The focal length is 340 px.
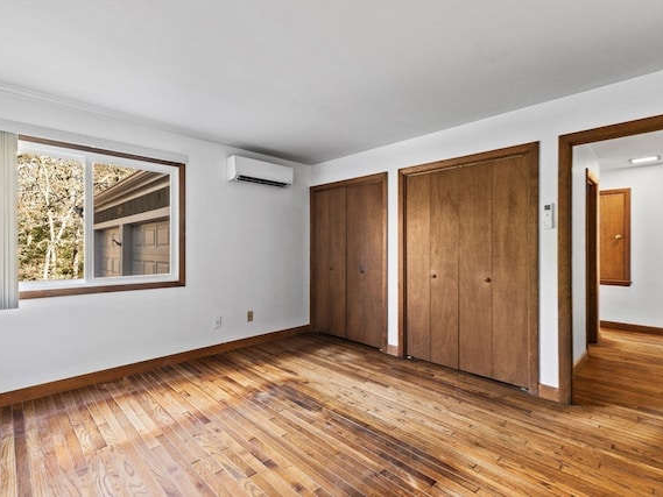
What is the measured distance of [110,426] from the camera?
2.27 m

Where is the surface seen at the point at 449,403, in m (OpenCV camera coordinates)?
(0.90, 1.19, 2.62)

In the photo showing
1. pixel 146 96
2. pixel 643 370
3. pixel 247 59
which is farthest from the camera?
pixel 643 370

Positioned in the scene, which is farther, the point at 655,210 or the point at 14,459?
the point at 655,210

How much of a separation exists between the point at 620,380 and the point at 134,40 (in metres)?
4.53

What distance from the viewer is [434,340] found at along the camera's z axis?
3.46 metres

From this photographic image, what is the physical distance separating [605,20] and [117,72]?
288 centimetres

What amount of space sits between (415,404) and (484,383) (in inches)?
31.8

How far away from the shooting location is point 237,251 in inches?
158

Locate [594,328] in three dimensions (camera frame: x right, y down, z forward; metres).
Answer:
(3.29, 1.01, 4.30)

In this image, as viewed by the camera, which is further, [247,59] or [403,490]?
[247,59]

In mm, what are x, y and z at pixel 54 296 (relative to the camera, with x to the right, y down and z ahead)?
(-2251, 387, 2765)

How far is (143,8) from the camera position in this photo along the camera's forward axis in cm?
166

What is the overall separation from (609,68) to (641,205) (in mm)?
3582

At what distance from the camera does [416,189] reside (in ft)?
11.9

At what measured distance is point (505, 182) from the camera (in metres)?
3.00

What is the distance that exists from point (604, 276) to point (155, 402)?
5.97 meters

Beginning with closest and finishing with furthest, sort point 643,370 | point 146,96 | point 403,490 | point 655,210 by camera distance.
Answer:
point 403,490 → point 146,96 → point 643,370 → point 655,210

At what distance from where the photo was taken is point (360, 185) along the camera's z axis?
13.8 feet

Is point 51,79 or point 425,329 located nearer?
point 51,79

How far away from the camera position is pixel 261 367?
3.40 m

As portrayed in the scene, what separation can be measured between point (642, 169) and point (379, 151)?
380 centimetres

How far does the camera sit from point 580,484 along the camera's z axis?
1.72 meters
